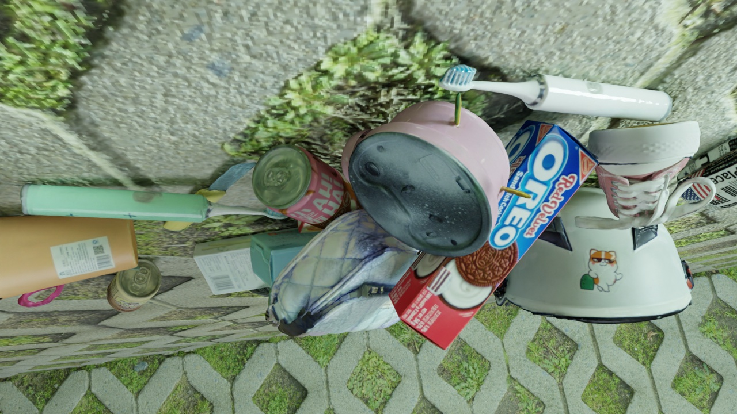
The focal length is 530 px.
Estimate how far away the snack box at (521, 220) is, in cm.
45.8
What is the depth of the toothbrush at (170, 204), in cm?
47.4
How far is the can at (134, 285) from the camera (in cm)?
76.1
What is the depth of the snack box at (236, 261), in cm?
71.6
